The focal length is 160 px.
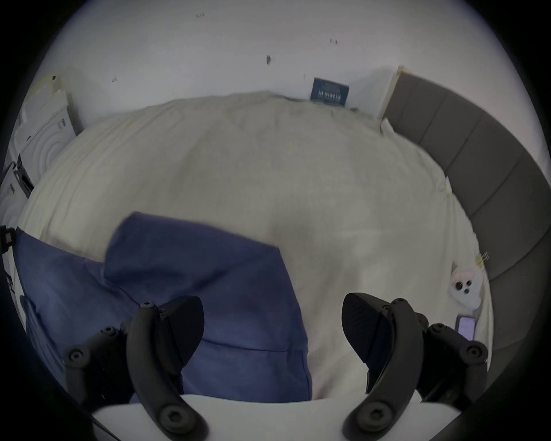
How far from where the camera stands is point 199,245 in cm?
16.0

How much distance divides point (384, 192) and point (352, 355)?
0.242 metres

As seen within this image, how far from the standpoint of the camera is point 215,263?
0.500 ft

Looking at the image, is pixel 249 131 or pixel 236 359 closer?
pixel 236 359

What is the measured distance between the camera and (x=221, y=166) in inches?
9.40

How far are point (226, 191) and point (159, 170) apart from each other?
146 mm

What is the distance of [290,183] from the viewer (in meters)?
0.227

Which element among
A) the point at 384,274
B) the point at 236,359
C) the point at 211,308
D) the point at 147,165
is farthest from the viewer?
the point at 147,165

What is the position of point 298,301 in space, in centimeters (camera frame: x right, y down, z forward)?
(2.2, 7.6, 14.3)

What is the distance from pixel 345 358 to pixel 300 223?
157 millimetres

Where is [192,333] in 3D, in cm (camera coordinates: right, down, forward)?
(-5.0, 6.8, 7.5)

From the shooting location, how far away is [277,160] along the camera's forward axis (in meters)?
0.257

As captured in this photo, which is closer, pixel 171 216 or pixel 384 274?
pixel 384 274

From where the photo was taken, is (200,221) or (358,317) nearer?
(358,317)

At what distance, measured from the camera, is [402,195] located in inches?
9.31

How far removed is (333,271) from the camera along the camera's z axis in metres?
0.160

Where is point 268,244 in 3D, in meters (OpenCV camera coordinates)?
(-0.008, 0.025, 0.169)

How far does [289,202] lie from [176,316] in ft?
0.572

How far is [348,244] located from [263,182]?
139 millimetres

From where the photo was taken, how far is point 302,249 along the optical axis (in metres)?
0.172

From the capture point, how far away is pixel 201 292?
0.136 meters

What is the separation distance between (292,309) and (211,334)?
78mm

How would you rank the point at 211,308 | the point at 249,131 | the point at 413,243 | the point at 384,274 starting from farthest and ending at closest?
the point at 249,131, the point at 413,243, the point at 384,274, the point at 211,308
